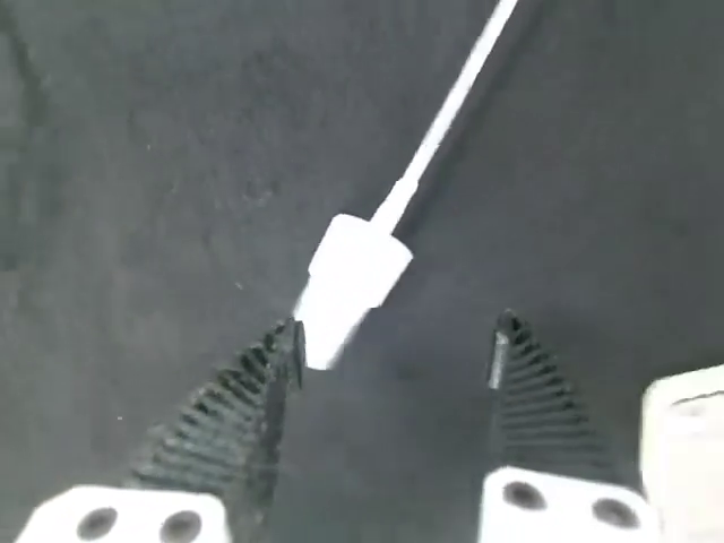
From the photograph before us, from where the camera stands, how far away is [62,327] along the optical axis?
0.164m

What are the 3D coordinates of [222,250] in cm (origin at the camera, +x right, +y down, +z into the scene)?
(-4.0, -0.5, 15.5)

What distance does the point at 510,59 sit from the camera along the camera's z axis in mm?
137

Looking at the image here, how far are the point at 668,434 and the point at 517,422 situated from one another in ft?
0.318

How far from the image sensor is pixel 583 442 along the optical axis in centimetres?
8.9

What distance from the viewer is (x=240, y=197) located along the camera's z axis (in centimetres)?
15.1

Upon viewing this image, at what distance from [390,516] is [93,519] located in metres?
0.125

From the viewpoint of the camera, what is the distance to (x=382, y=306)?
15.7cm

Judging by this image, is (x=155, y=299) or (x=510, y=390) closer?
(x=510, y=390)

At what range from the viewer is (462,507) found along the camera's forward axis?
177 mm

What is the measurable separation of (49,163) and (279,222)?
0.068 m

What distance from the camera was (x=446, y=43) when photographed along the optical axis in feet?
0.446

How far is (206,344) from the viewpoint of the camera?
0.536 feet

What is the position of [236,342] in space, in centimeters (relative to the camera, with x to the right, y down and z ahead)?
(-3.8, 2.4, 16.3)

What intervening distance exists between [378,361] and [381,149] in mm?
65

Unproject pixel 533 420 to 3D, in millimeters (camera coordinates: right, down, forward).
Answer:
(32, 28, 94)

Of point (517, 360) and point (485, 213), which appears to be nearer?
point (517, 360)

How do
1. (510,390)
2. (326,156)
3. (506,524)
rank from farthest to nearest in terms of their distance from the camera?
(326,156)
(510,390)
(506,524)

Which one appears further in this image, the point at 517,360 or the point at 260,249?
the point at 260,249

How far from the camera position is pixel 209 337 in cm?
16.3

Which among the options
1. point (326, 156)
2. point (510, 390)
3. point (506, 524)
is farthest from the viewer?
point (326, 156)

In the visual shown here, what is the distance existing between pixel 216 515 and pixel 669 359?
145mm
